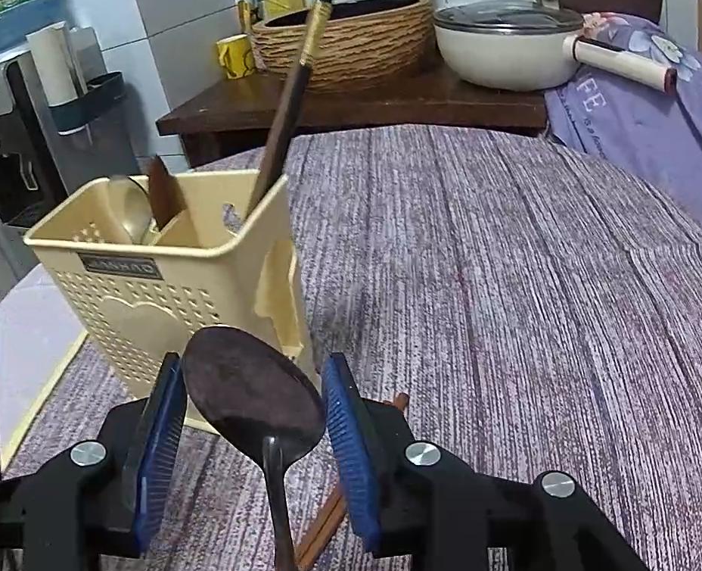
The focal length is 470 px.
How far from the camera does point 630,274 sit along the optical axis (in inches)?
13.64

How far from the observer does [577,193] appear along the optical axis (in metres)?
0.453

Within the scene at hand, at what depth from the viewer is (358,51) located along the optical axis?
753 millimetres

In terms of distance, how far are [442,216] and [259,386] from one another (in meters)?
0.371

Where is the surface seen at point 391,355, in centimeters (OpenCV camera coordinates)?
(2.9, 4.9, 32.5)

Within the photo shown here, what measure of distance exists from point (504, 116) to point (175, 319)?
0.656 metres

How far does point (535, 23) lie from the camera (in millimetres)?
615

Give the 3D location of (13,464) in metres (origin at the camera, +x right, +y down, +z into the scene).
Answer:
(-0.242, 0.144, 0.264)

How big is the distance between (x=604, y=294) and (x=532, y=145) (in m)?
0.283

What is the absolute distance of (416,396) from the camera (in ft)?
0.976

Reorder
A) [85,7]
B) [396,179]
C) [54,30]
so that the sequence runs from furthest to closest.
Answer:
1. [85,7]
2. [54,30]
3. [396,179]

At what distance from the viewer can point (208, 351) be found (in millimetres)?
115

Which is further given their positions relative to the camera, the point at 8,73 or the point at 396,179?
the point at 8,73

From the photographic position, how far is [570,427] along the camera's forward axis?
25.7cm

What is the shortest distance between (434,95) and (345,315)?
0.538 meters

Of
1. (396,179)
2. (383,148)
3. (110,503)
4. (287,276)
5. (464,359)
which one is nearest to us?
(110,503)

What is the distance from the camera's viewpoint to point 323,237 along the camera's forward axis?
1.486 feet

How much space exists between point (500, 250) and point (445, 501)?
0.354m

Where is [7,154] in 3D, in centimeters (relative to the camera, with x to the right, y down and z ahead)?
(-78.5, -29.7, 83.4)

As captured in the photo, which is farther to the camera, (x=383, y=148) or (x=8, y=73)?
(x=8, y=73)

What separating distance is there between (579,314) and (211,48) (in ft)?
3.608

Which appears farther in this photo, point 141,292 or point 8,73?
point 8,73

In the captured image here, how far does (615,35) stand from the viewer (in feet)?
1.971
